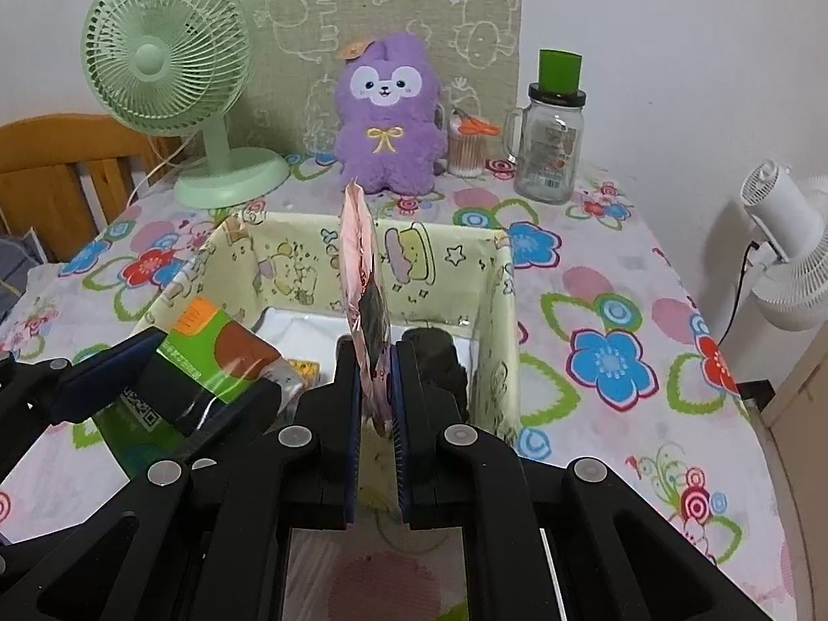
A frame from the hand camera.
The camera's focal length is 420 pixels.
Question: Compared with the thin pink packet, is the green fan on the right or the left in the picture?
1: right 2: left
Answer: 2

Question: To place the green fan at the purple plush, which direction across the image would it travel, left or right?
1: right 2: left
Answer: 1

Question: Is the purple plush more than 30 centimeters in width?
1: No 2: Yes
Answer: 1

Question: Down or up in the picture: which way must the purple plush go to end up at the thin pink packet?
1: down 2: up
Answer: 1

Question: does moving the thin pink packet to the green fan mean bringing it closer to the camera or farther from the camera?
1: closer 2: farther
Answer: 2

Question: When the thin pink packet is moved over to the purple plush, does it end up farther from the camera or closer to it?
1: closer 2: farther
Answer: 2

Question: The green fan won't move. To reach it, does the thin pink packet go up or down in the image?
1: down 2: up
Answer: 2

